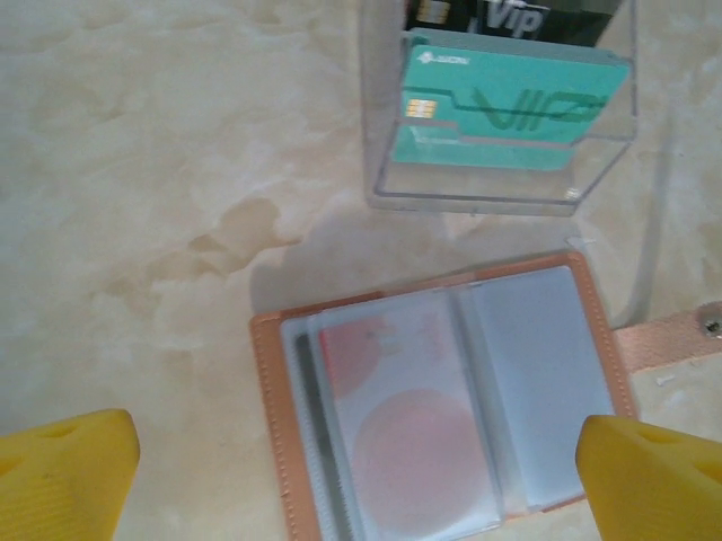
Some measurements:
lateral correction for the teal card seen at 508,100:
right
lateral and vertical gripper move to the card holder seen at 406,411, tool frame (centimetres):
2.0 right and 5.3 down
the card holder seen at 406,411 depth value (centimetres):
17.4
